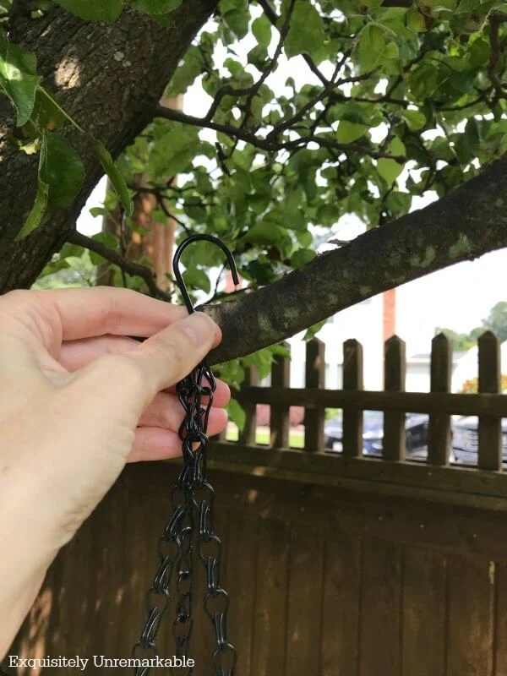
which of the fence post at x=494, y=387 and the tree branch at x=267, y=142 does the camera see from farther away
fence post
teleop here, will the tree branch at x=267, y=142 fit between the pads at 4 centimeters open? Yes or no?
yes
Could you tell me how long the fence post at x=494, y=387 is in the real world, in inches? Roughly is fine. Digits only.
10
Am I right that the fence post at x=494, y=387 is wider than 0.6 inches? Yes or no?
yes
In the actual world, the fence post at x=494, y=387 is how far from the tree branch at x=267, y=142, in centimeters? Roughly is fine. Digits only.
70
